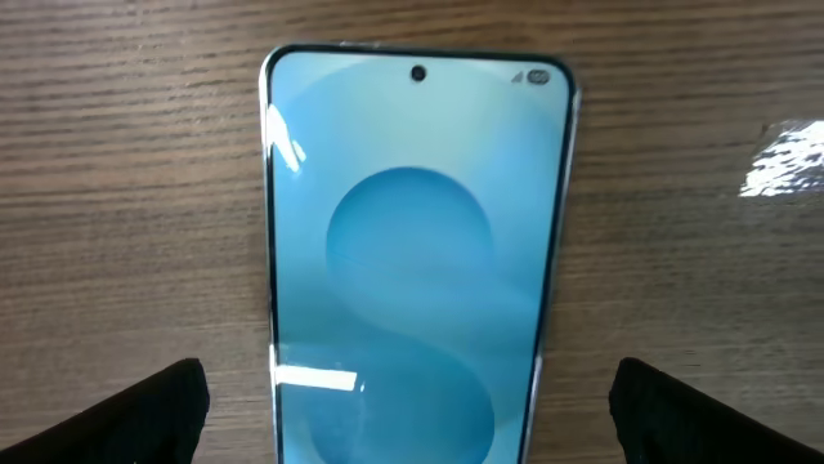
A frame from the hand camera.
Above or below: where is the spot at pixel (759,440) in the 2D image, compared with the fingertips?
Below.

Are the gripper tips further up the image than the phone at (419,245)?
No.

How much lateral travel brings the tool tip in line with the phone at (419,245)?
Right 0.1 inches.

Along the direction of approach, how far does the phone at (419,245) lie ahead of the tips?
About 0.8 inches.

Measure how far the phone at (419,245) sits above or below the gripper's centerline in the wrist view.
Up 1.0 inches.

